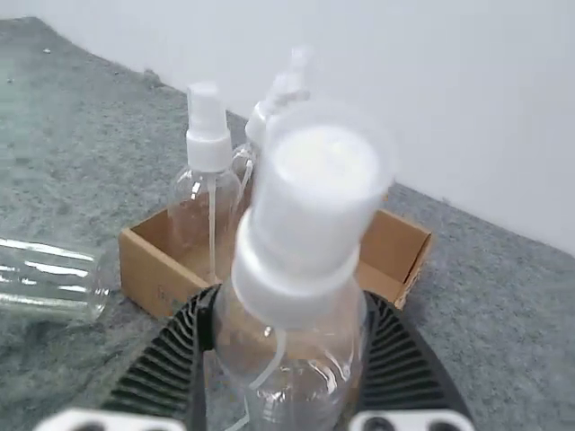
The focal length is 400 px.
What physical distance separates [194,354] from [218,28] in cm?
50.0

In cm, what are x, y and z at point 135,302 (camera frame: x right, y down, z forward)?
(-10.9, 5.8, 27.5)

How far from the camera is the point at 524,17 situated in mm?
374

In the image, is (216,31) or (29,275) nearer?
(29,275)

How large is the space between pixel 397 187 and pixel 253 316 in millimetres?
410

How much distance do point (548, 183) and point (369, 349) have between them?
1.362 feet

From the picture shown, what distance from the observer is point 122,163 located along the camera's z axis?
39.9cm

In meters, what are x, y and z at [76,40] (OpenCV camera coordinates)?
(-0.338, -0.271, 0.626)

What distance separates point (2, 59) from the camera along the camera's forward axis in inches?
20.85

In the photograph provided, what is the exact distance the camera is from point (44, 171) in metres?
0.362

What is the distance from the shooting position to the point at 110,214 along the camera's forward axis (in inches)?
13.31

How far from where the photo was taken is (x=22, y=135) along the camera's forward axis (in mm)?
400

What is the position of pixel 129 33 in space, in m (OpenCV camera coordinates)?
(-0.236, -0.259, 0.577)

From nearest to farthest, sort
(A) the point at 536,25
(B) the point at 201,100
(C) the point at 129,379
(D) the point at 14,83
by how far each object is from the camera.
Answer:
(C) the point at 129,379 → (B) the point at 201,100 → (A) the point at 536,25 → (D) the point at 14,83

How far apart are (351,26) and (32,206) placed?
35.7 centimetres

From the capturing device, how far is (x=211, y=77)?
545 mm

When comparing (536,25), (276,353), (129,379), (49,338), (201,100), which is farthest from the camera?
(536,25)

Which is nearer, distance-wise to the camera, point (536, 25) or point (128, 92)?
point (536, 25)

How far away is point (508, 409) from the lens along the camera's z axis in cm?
27.4

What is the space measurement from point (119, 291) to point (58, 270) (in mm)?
45

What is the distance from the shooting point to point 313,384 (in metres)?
0.112

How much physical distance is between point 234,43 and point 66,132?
0.225 metres

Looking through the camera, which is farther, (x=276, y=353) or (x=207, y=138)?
(x=207, y=138)
